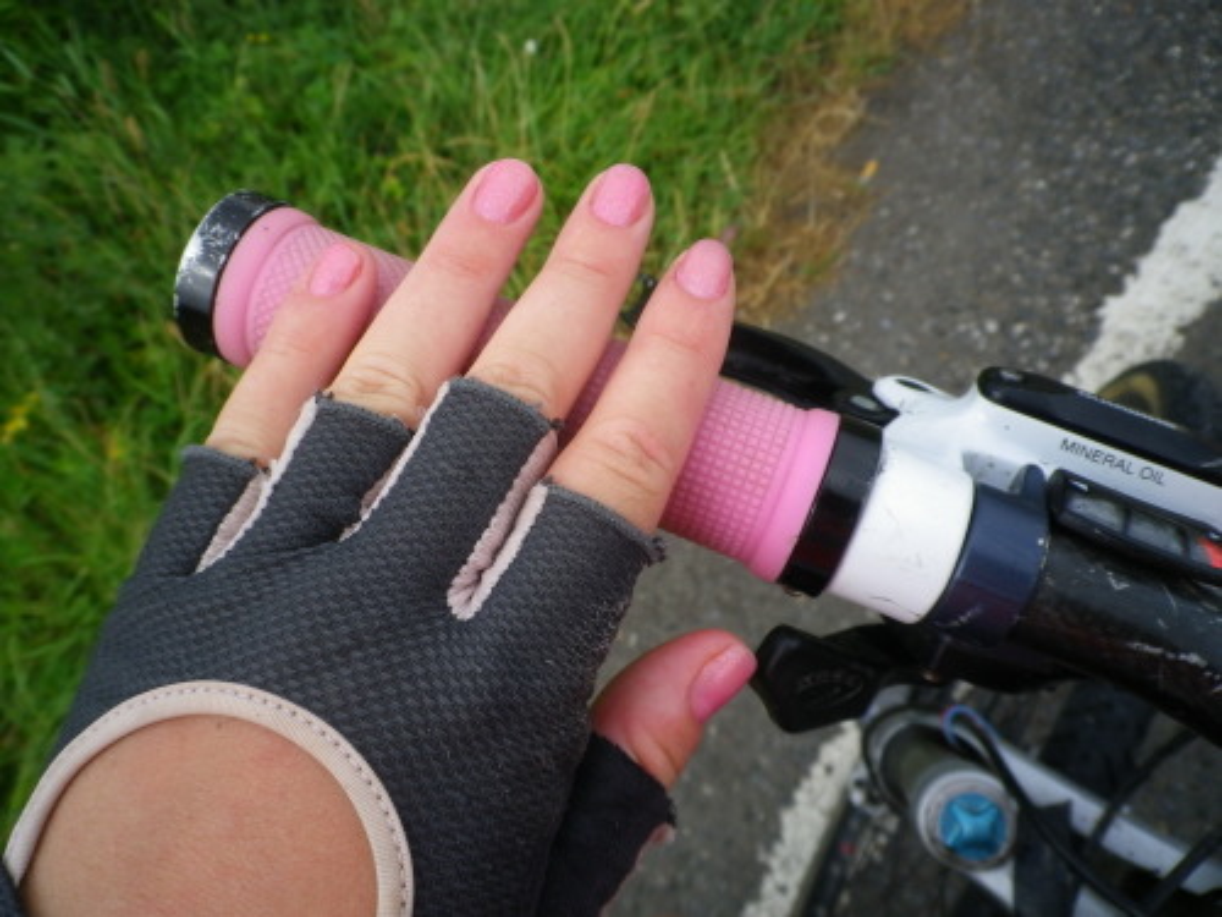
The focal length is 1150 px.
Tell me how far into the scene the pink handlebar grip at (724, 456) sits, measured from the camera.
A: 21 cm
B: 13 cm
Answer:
A
